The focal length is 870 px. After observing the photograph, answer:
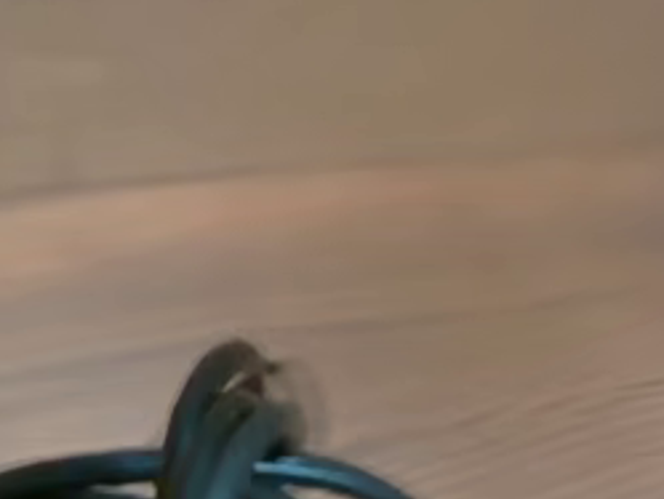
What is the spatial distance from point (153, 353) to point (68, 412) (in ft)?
0.240

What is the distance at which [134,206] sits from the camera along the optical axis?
0.656m

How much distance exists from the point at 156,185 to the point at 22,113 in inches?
5.13

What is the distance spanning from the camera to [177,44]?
59.9 centimetres

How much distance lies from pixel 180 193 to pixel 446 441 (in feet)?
0.902

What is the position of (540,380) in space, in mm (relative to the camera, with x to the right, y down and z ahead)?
(144, 93, 646)

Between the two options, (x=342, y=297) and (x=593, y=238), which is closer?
(x=342, y=297)

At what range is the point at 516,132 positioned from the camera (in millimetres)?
827

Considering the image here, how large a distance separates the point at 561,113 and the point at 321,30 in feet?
0.946

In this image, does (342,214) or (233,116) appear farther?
(342,214)

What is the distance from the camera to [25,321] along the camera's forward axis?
0.553 metres

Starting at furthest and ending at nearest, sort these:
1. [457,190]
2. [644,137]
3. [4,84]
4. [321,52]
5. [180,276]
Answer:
[644,137]
[457,190]
[321,52]
[180,276]
[4,84]

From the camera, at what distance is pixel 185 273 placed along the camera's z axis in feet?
2.046

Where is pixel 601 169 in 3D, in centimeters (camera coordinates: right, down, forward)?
(24.5, -7.4, 85.7)

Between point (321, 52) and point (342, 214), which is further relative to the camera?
point (342, 214)

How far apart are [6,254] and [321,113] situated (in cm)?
27.4

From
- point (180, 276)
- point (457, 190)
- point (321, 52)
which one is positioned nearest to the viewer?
point (180, 276)

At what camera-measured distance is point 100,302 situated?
0.582m

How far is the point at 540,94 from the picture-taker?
80.1 centimetres

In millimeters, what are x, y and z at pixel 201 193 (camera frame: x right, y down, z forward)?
(-106, -45, 686)

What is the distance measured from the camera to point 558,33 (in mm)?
754

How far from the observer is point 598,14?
0.758 metres

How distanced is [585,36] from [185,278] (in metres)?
0.403
